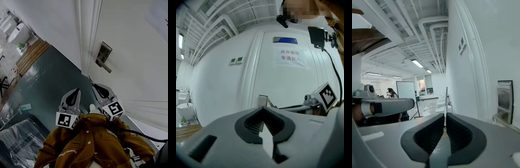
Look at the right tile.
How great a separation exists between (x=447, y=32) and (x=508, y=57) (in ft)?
4.56

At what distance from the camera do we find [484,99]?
12.31 inches

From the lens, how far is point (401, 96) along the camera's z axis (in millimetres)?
1947

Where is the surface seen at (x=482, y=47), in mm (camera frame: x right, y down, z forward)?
(225, -185, 267)

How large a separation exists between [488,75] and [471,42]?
0.23 metres

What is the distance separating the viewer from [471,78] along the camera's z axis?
0.49m

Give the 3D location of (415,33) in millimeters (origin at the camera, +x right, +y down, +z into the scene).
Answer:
(-434, -1001, 1203)

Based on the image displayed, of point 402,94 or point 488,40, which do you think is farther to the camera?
point 402,94

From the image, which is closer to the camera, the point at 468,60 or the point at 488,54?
the point at 488,54

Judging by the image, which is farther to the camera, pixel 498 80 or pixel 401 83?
pixel 401 83

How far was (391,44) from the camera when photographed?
1497 millimetres

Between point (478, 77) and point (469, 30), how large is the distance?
0.30 metres

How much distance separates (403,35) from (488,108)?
79.24 inches

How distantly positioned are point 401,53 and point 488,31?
2524 mm

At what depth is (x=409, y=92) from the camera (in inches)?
95.91

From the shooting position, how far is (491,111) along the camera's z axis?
0.862ft

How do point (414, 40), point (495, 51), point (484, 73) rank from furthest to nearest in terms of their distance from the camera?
1. point (414, 40)
2. point (484, 73)
3. point (495, 51)

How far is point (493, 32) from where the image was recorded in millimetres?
164

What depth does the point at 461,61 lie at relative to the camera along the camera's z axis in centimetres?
65.7

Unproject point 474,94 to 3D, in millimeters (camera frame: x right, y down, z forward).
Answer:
(288, 86, 470)

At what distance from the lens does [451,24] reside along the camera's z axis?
2.380 ft

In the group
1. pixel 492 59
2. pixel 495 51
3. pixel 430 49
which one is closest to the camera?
pixel 495 51

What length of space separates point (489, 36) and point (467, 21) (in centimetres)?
23.7
